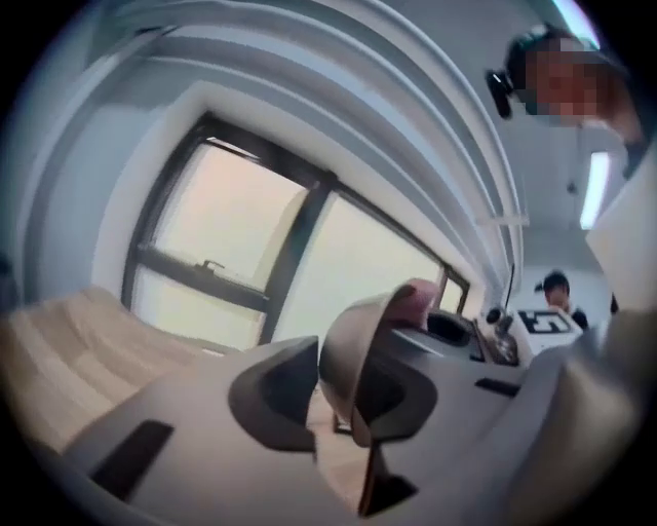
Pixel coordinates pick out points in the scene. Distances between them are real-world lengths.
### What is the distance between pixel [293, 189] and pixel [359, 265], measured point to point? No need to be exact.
689 mm

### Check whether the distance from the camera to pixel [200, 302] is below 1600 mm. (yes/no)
yes

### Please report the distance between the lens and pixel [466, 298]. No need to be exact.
1881 mm

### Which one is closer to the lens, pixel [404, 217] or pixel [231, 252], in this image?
pixel [231, 252]

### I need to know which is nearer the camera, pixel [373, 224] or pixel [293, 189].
pixel [293, 189]

